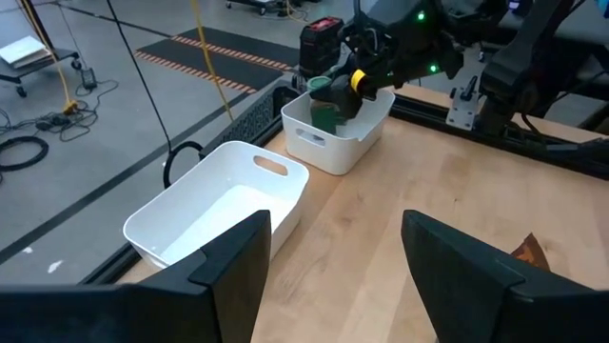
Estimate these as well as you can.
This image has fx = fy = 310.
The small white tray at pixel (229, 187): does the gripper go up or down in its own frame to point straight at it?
down
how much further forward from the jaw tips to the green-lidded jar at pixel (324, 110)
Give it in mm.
around 428 mm
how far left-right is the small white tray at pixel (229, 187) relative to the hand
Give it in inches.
left by 5.1 in
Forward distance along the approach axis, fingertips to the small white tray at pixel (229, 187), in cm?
around 34.2 cm
